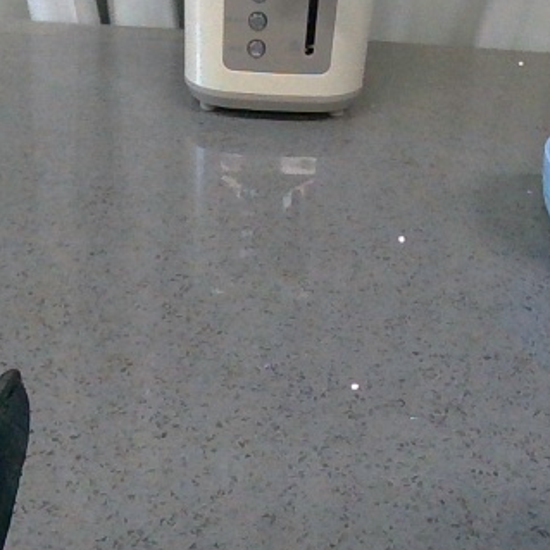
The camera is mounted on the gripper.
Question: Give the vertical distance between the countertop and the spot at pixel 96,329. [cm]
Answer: 0.0 centimetres

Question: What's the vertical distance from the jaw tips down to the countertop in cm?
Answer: 14.4 centimetres

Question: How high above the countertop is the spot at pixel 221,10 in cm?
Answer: 9.4 centimetres

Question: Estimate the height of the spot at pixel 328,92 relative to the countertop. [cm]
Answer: 3.3 centimetres

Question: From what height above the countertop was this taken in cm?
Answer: 21.5 centimetres

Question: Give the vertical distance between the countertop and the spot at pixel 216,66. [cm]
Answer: 5.0 centimetres

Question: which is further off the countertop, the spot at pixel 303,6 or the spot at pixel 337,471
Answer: the spot at pixel 303,6

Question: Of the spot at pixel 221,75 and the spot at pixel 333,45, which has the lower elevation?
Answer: the spot at pixel 221,75

